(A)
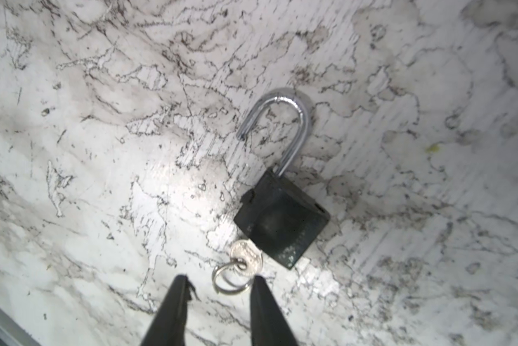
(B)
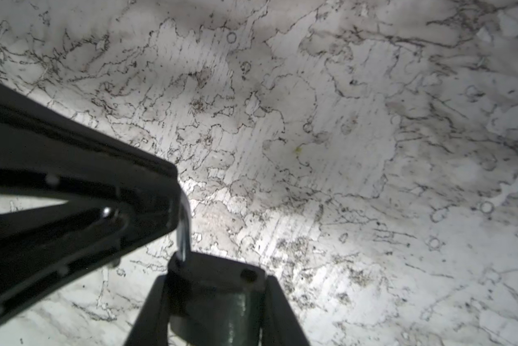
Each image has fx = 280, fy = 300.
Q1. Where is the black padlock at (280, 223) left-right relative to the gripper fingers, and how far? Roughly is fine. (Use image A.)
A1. right: 3 cm

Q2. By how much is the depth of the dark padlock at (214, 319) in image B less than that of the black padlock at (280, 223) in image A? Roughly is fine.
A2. 3 cm

